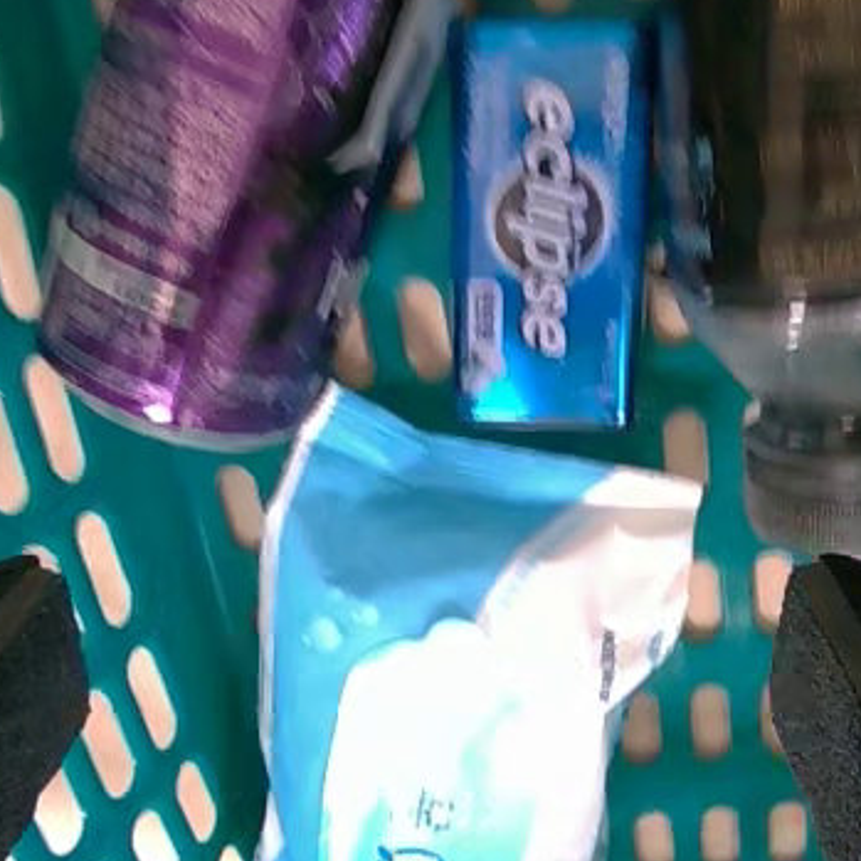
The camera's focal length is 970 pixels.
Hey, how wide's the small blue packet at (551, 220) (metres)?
0.037
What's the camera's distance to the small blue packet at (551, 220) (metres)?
0.185
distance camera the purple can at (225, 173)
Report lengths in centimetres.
15.6
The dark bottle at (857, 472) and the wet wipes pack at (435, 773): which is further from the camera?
wet wipes pack
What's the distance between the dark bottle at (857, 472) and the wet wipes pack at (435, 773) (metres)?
0.102
